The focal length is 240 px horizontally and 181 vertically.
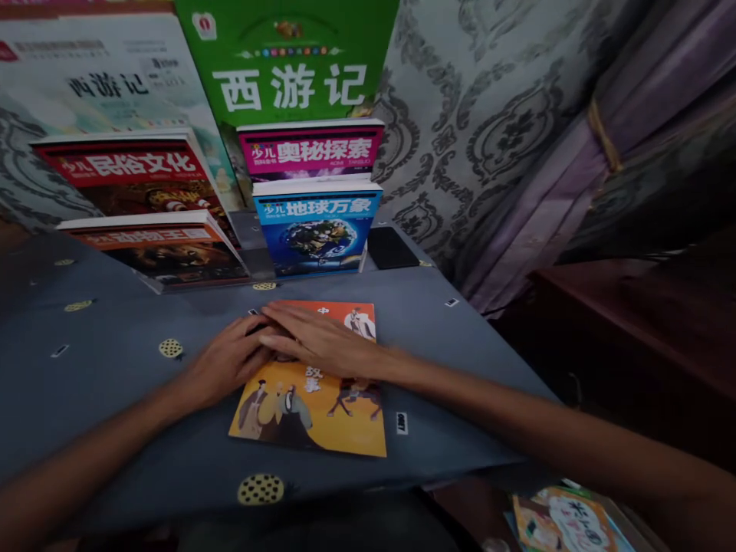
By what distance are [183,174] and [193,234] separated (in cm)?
8.7

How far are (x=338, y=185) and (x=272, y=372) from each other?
30.0cm

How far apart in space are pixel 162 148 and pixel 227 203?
0.125 m

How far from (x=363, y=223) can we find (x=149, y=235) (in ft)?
0.853

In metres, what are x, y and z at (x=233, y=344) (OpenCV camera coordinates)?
(-0.146, 0.099, 0.238)

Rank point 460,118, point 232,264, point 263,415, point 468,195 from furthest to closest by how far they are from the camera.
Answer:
1. point 468,195
2. point 460,118
3. point 232,264
4. point 263,415

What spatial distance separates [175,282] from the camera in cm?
34.9

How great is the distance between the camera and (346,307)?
0.354 metres

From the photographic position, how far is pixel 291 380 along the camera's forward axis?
259mm

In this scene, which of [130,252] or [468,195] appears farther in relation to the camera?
[468,195]

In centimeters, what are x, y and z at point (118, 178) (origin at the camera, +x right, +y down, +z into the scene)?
(-26.6, -14.2, 20.4)

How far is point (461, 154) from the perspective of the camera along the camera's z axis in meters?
0.686

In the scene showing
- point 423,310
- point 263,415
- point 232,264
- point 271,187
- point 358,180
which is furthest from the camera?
point 423,310

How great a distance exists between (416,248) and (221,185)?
1.261ft

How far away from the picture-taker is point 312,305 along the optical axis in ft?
1.131

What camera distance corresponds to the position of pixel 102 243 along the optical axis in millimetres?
209

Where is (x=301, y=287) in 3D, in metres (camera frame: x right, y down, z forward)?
(-0.112, 0.025, 0.392)

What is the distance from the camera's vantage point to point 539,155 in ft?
2.502

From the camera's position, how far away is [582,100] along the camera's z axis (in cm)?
67.7

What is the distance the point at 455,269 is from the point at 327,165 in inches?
37.40

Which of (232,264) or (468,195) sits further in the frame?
(468,195)

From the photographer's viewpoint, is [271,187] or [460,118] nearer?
[271,187]

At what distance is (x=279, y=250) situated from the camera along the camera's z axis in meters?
0.336
